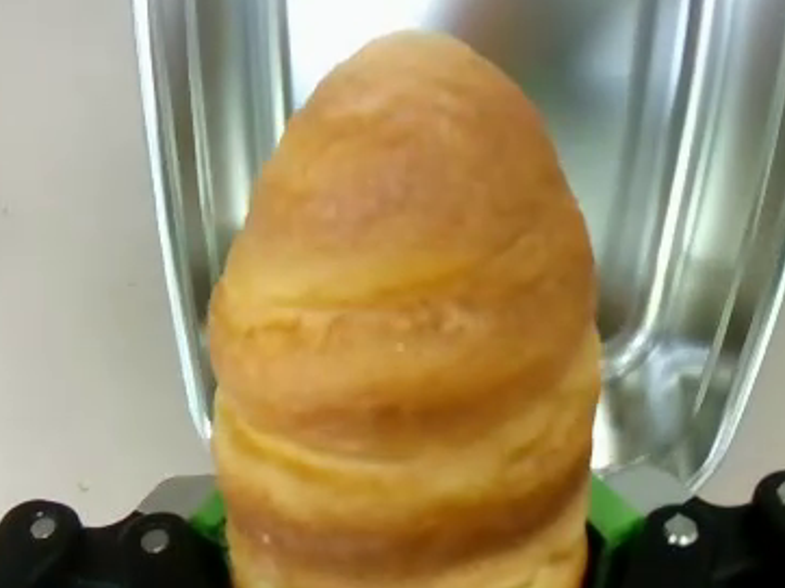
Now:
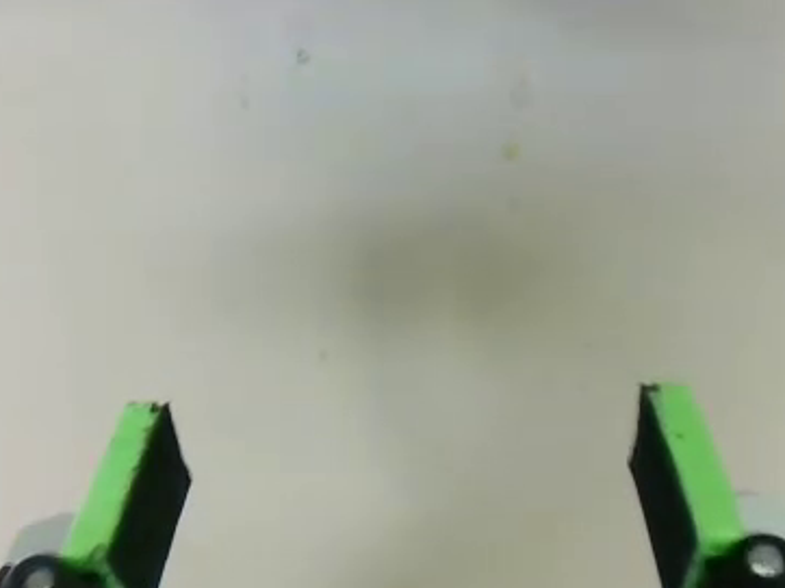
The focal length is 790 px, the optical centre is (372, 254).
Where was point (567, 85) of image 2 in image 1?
hidden
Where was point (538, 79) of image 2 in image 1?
hidden
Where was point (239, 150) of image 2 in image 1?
hidden
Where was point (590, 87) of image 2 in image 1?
hidden
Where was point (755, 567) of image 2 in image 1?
on the gripper
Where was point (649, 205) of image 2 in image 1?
out of view
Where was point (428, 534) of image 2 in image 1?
out of view
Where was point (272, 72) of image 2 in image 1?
hidden
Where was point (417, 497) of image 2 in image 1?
out of view
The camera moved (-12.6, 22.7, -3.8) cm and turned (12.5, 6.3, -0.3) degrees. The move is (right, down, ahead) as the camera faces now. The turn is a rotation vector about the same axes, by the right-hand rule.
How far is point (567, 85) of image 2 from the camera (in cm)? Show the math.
In image 1: hidden, so can't triangulate
Depth ≈ 26.4 cm
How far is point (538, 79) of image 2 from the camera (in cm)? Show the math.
In image 1: hidden, so can't triangulate
Depth ≈ 26.5 cm
